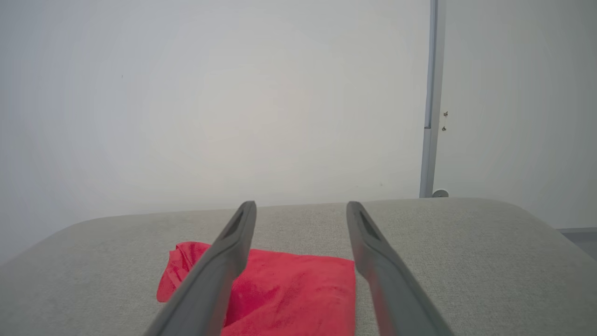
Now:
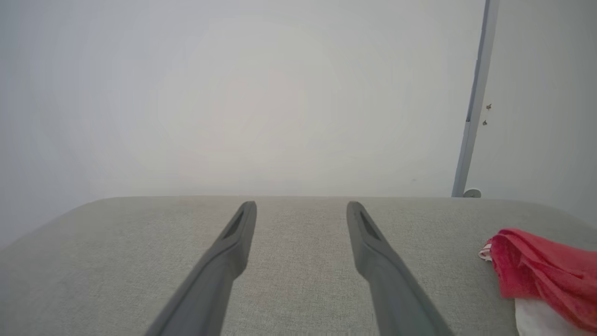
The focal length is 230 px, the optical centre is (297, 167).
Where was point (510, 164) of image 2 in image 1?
[471, 164]
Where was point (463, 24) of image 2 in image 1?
[414, 43]
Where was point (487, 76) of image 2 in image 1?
[441, 87]
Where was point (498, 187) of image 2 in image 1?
[463, 186]
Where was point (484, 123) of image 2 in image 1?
[443, 129]
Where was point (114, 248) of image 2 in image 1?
[100, 264]
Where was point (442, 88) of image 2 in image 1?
[401, 100]
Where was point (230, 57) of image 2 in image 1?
[206, 80]
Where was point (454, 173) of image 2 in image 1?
[421, 176]
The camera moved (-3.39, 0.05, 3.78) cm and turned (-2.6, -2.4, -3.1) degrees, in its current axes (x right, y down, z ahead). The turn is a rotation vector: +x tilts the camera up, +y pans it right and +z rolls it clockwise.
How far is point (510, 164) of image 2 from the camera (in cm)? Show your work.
Same point in image 1: (471, 164)
Lens distortion: too large to triangulate
Depth ≈ 56.3 cm
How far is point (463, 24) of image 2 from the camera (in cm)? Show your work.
Same point in image 1: (414, 43)
Lens distortion: too large to triangulate
Depth ≈ 44.3 cm
